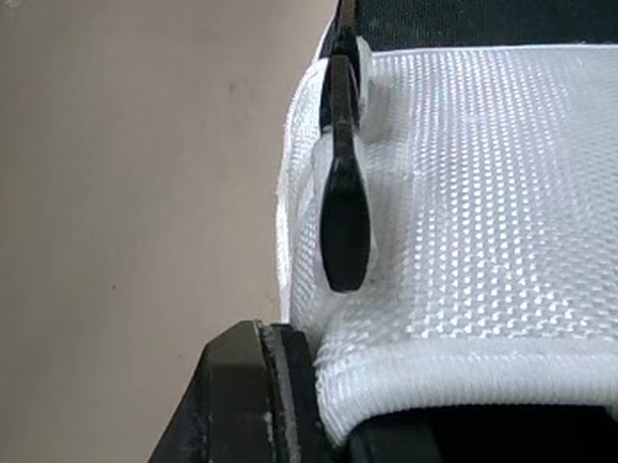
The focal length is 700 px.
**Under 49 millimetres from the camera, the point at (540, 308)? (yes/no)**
no

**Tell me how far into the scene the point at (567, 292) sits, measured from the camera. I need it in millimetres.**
It's about 70 millimetres away.

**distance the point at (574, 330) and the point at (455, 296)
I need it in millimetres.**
Around 11 millimetres.

